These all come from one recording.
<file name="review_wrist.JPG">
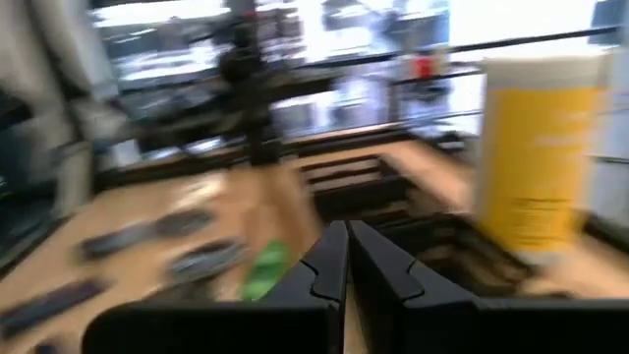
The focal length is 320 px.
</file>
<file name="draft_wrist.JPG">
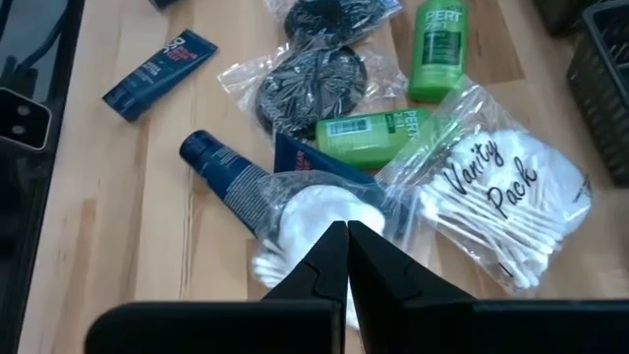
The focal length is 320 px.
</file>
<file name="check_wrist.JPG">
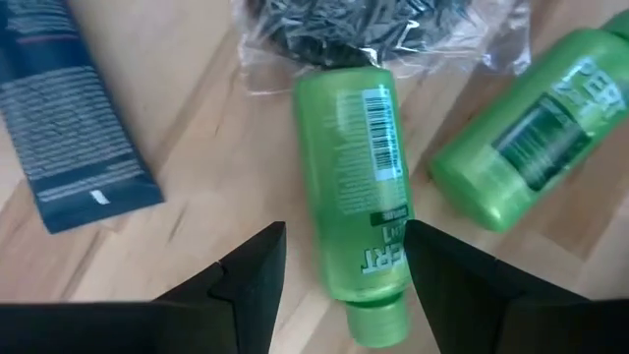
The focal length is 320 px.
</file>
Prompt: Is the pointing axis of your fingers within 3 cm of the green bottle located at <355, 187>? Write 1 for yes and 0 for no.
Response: 1

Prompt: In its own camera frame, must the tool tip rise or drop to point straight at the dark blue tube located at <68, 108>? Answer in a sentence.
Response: Camera frame says up.

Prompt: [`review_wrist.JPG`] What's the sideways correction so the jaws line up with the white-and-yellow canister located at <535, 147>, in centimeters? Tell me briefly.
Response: About 18.5 cm to the right, I think.

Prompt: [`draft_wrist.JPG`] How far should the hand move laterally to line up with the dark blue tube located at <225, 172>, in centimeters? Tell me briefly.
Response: About 7.9 cm to the left, I think.

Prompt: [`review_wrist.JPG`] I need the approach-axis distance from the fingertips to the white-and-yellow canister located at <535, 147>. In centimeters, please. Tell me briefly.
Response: 18.5 cm more.

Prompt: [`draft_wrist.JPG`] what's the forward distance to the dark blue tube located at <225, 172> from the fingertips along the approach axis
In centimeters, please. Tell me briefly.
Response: Around 11.9 cm forward.

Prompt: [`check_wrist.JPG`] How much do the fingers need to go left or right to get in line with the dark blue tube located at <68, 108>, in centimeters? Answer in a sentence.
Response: It comes to 10.2 cm to the left.

